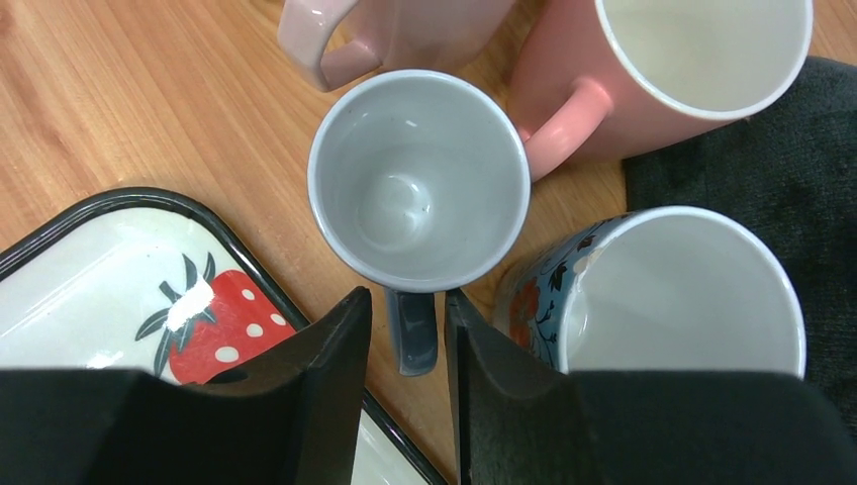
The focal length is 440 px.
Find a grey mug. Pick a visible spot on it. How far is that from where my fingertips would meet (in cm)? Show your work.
Where the fingertips would meet: at (406, 297), depth ≈ 14.9 cm
Grey mug: at (420, 182), depth ≈ 16.5 cm
Forward = object depth − fingertip depth = 16.5 − 14.9 = 1.6 cm
Right of the fingertips ≈ 0.5 cm
Down from the fingertips ≈ -4.1 cm
Straight-line distance = √(forward² + right² + down²) = √(1.6² + 0.5² + (-4.1)²) = 4.4 cm
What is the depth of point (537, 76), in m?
0.177
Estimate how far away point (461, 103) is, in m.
0.134
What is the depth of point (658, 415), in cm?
3.1
